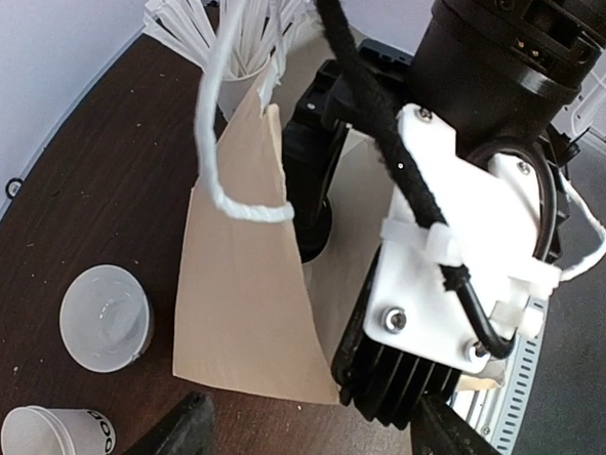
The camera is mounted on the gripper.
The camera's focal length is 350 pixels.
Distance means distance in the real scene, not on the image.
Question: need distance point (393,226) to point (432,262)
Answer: Roughly 14 millimetres.

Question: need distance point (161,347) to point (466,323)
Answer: Roughly 377 millimetres.

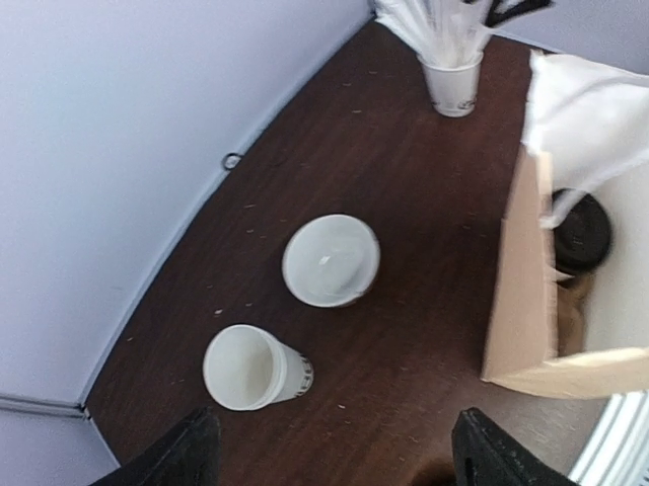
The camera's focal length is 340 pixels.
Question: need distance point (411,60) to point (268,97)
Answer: Roughly 299 millimetres.

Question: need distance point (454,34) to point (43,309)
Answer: Roughly 773 millimetres.

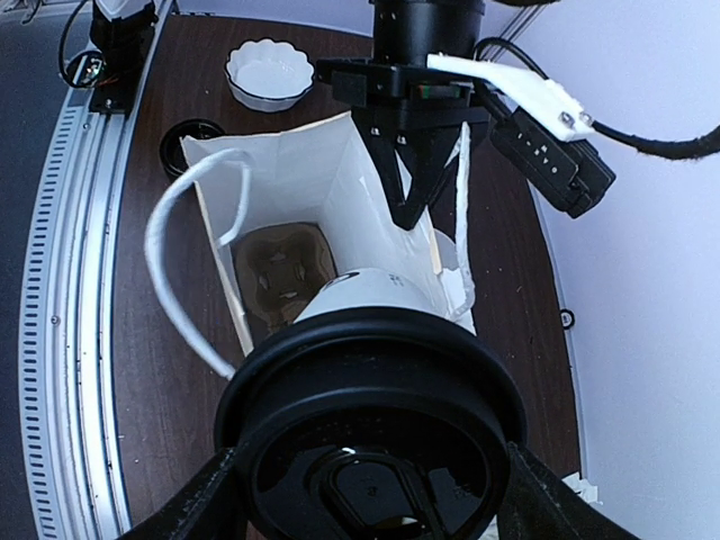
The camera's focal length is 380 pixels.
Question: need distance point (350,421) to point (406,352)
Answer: Roughly 20 millimetres.

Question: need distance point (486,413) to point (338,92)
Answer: Roughly 156 millimetres.

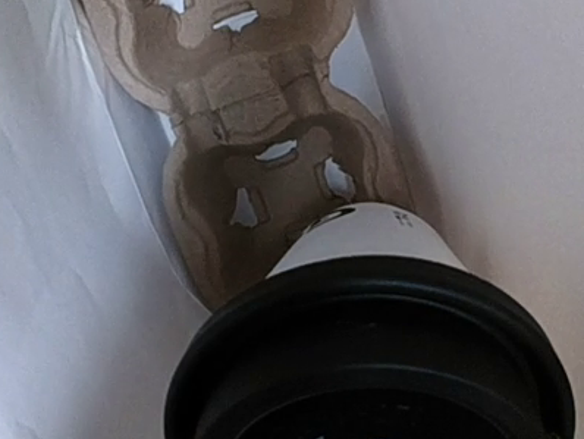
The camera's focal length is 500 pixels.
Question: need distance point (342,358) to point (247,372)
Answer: Roughly 18 millimetres.

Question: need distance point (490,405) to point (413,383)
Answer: Roughly 13 millimetres.

